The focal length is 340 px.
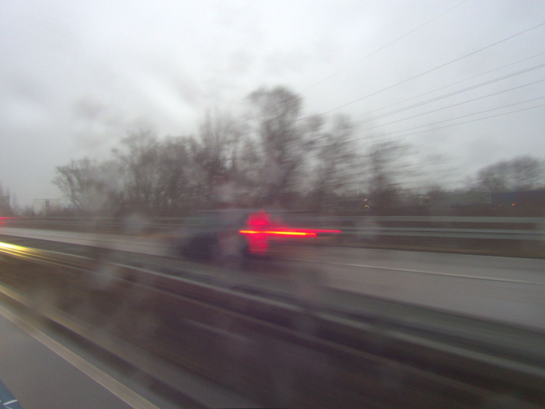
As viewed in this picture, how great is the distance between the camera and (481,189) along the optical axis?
608 inches

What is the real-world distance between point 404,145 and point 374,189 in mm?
2695

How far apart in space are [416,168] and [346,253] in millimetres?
13766

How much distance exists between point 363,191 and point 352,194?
2.50m

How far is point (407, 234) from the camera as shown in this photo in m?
12.9

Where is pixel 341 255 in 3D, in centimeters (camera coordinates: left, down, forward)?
(-133, 96, 664)

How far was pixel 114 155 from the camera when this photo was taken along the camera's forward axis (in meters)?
48.4

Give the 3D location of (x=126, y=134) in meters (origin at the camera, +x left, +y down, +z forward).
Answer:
(21.26, -9.89, 48.18)

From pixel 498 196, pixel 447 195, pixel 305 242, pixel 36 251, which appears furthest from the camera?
pixel 447 195

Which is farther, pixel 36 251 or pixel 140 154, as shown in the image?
pixel 140 154

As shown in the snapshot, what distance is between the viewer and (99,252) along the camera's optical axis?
1245cm

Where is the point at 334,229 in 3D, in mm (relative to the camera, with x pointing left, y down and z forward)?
(-1172, 463, 6548)

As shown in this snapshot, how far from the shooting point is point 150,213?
30536 millimetres

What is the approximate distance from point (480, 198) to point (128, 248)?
15.0 meters

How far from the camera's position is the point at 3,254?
7.61m

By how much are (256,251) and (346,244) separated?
1.93 metres

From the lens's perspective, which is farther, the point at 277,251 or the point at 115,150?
the point at 115,150

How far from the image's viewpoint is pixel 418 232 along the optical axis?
41.8ft

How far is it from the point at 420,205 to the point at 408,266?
9340mm

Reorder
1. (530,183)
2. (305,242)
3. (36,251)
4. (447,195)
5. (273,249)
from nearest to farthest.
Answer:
(305,242)
(273,249)
(36,251)
(447,195)
(530,183)

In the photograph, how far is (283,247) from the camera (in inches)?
277

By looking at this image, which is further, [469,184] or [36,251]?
[469,184]

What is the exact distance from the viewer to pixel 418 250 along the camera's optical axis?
12288mm
